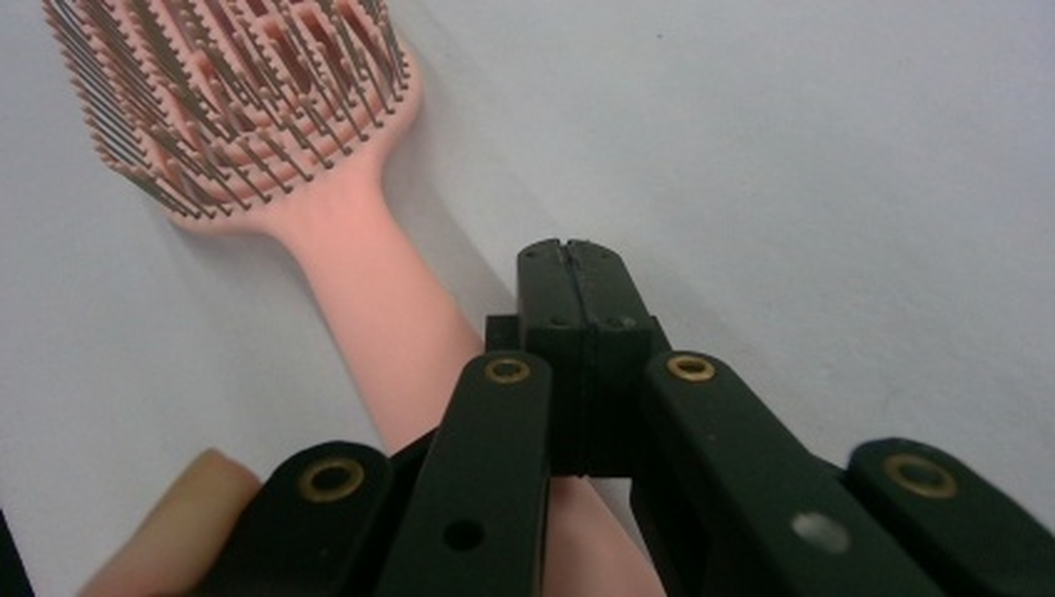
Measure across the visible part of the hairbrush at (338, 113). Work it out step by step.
Actual size ≈ 5.9 cm
Edge pixels: (220, 232), (405, 47)
Size in pixels = √((405 - 220)² + (232 - 47)²) = 262 px
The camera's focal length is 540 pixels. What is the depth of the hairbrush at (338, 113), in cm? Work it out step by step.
Distance = focal length · actual size / size in pixels = 540 · 5.9 / 262 = 12.2 cm
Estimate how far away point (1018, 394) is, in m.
0.107
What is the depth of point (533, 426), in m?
0.065
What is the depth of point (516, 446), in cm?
6.1
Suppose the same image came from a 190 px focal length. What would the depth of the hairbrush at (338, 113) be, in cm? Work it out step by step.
Distance = focal length · actual size / size in pixels = 190 · 5.9 / 262 = 4.3 cm
